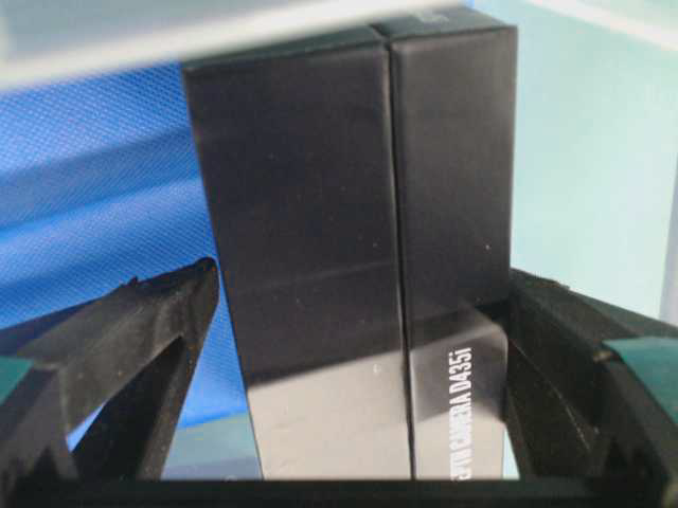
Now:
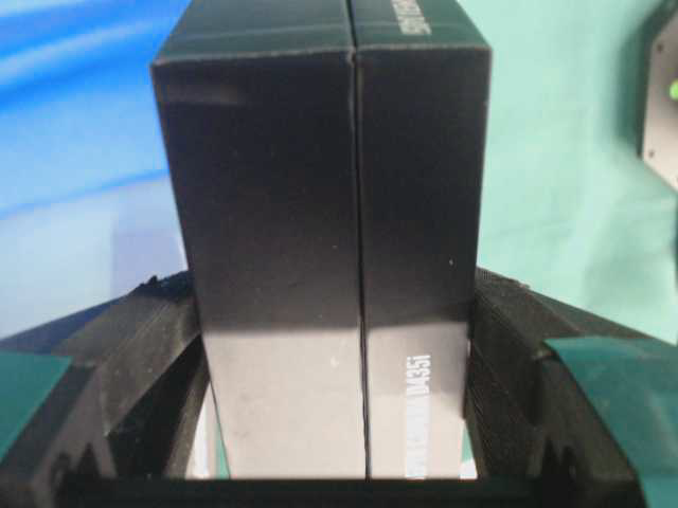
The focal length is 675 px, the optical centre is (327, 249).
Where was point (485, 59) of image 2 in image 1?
moved
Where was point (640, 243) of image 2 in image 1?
out of view
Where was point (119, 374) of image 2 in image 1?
on the gripper
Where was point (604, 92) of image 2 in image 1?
out of view
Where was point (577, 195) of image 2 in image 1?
out of view
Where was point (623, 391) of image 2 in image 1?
on the gripper
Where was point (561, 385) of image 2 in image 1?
on the gripper
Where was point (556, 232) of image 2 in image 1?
out of view
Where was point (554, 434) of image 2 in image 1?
on the gripper
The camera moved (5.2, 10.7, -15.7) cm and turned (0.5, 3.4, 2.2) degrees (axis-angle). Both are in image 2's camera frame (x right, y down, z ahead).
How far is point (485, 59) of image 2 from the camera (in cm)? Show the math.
Same point in image 1: it moved, so can't triangulate
Estimated depth ~ 9.9 cm
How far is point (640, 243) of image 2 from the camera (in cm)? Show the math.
Same point in image 1: out of view, so can't triangulate
Estimated depth ~ 57.6 cm
